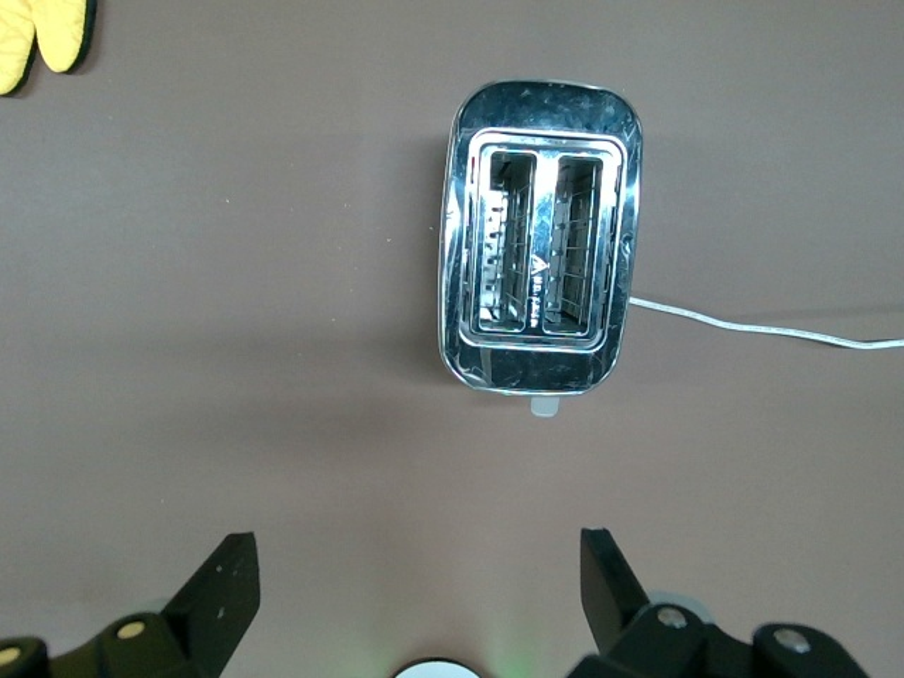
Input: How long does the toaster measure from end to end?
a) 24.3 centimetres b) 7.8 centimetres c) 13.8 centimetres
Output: a
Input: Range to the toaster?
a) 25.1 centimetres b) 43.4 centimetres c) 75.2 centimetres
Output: b
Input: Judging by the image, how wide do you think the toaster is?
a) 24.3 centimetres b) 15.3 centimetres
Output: b
